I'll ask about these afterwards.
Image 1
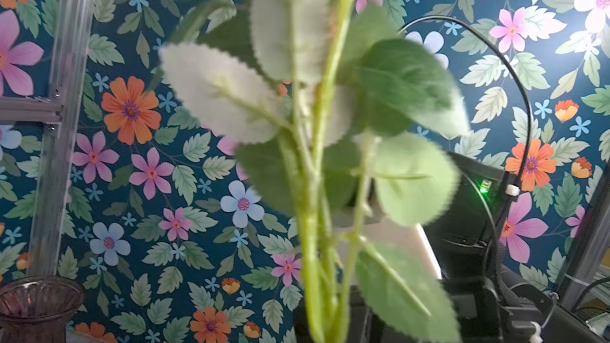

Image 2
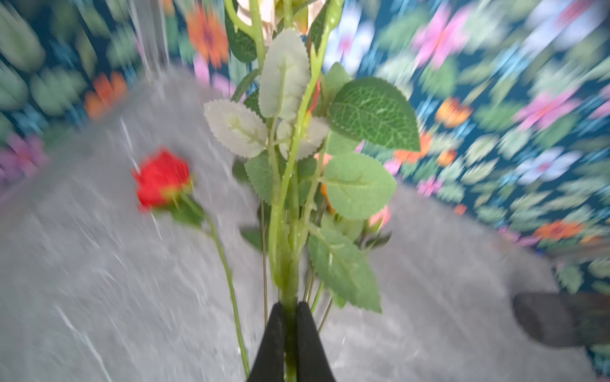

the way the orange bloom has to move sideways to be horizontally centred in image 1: right.
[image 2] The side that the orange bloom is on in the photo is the right.
